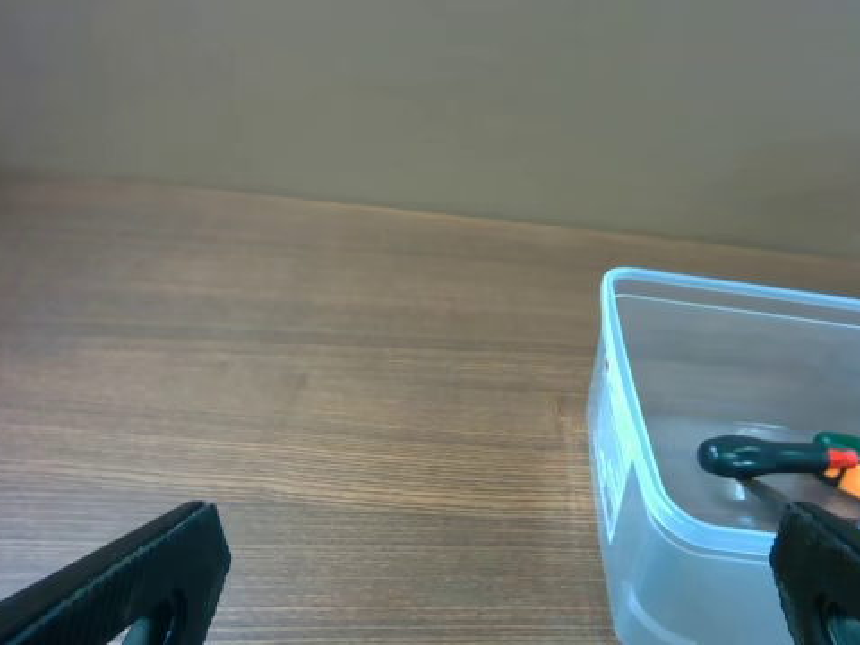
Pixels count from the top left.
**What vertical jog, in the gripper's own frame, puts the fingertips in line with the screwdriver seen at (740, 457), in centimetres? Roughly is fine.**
13 centimetres down

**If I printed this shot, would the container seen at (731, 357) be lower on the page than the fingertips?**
No

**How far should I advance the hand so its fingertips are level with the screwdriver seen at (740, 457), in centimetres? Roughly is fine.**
18 centimetres

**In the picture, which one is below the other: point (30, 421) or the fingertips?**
The fingertips

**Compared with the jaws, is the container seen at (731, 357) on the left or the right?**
Right

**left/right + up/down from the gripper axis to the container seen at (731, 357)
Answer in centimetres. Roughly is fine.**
14 centimetres right, 10 centimetres down

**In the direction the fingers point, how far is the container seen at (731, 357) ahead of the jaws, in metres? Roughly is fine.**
0.24 metres

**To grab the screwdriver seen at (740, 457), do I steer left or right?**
Right

